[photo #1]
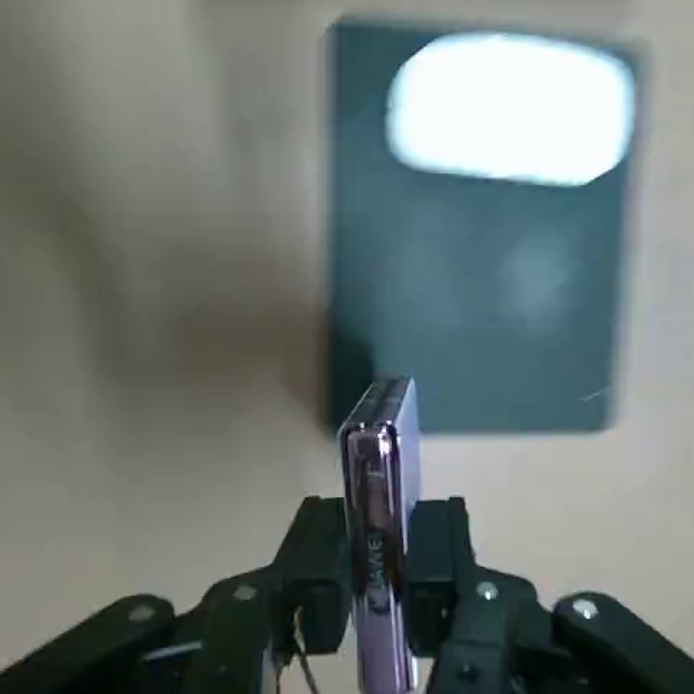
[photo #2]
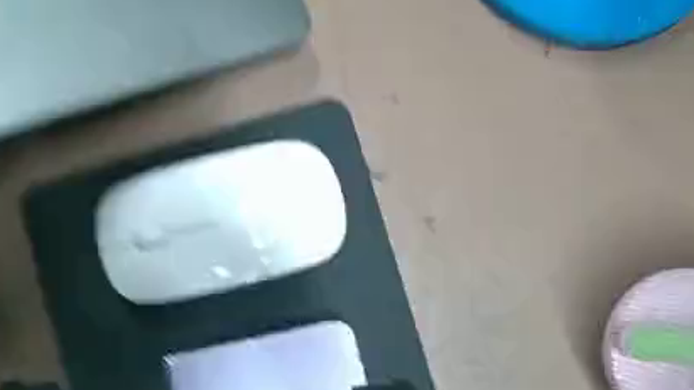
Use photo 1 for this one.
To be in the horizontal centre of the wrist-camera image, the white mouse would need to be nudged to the left.
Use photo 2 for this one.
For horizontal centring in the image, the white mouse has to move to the right.
